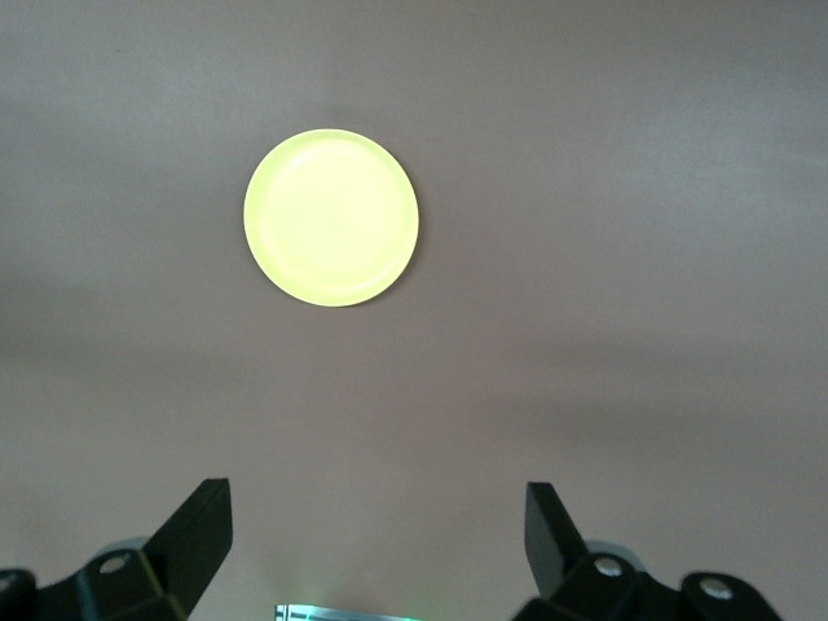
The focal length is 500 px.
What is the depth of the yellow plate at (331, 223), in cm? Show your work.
True size ≈ 18.4 cm
Edge pixels: (331, 130), (331, 305)
Size in pixels = 305 - 130 = 175 px
Distance from the camera = focal length · true size / size in pixels = 500 · 18.4 / 175 = 52.6 cm
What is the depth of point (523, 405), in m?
0.579
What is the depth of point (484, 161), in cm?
52.4
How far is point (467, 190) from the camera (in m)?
0.531
